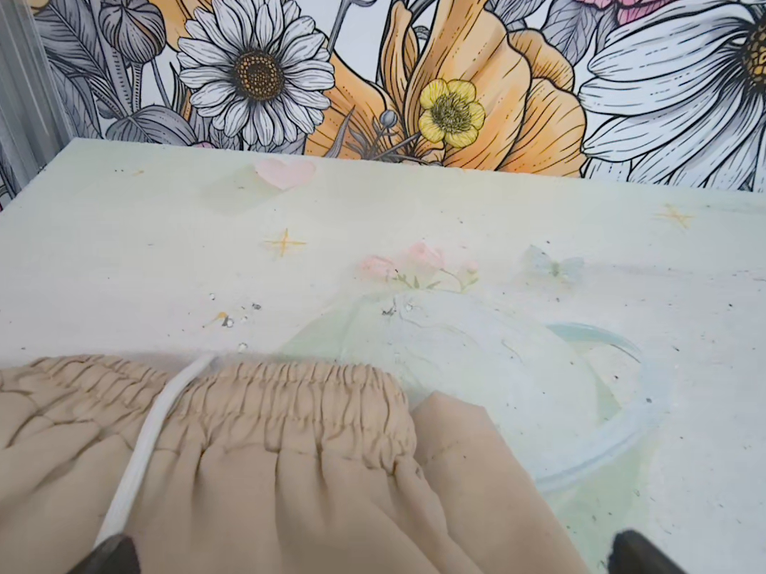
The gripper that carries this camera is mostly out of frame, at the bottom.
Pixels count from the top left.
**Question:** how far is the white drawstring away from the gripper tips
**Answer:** Something like 11.2 centimetres.

